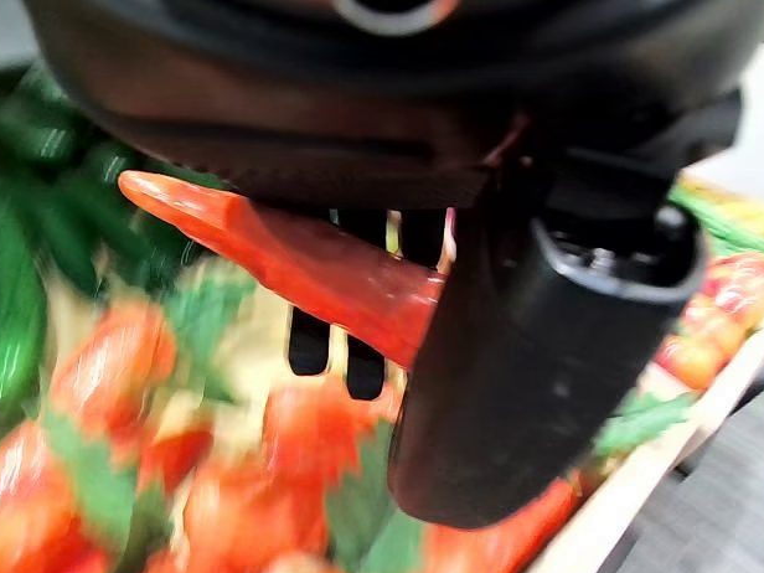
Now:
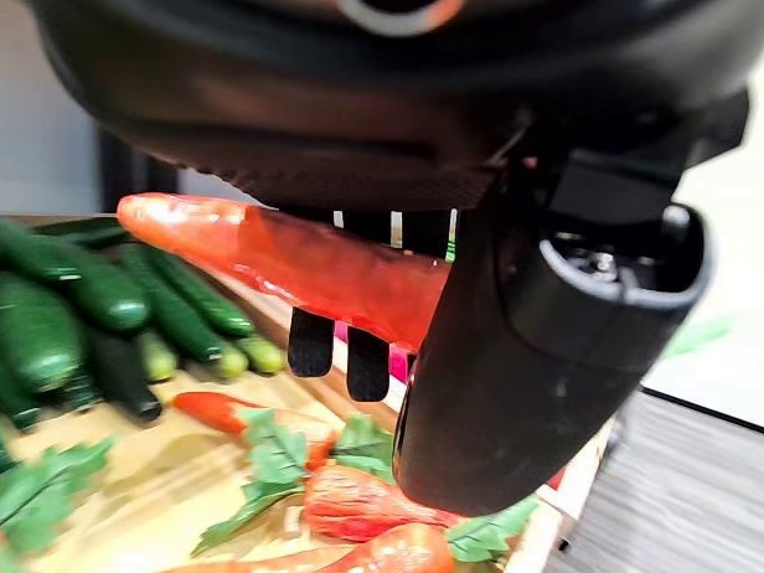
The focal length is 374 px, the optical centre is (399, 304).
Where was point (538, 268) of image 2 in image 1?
on the gripper
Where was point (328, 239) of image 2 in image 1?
moved
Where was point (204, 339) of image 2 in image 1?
hidden
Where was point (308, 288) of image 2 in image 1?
moved
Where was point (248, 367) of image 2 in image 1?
hidden
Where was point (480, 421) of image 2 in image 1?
on the gripper
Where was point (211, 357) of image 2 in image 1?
hidden
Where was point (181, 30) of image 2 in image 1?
on the gripper
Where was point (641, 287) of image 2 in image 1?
on the gripper
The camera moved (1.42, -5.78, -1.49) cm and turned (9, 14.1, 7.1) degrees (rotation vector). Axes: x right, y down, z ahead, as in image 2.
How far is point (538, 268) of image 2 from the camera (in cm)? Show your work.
Match in image 1: it moves with the camera, so can't triangulate
Depth ≈ 4.9 cm
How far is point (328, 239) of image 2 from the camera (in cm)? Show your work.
Match in image 1: it moved, so can't triangulate
Depth ≈ 9.6 cm
